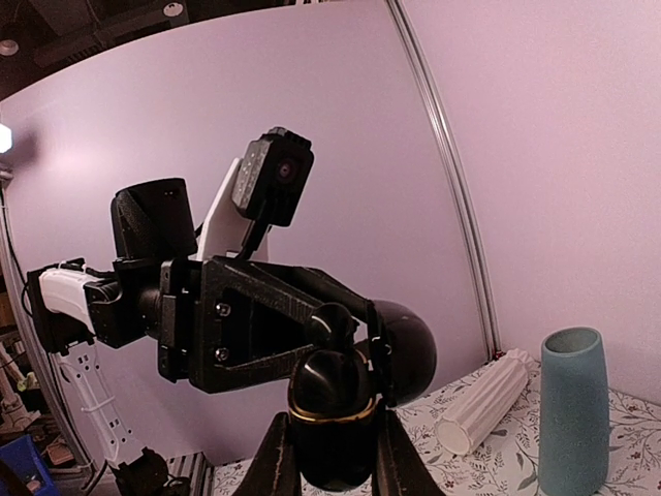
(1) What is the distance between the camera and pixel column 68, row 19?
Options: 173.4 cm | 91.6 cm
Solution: 173.4 cm
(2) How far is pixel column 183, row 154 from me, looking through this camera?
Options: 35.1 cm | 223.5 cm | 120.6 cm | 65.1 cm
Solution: 65.1 cm
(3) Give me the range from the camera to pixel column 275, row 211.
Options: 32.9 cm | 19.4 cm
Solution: 19.4 cm
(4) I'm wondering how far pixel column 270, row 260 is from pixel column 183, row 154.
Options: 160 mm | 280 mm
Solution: 280 mm
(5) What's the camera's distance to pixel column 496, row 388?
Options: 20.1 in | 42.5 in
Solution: 20.1 in
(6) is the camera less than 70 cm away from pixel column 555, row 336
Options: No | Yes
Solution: Yes
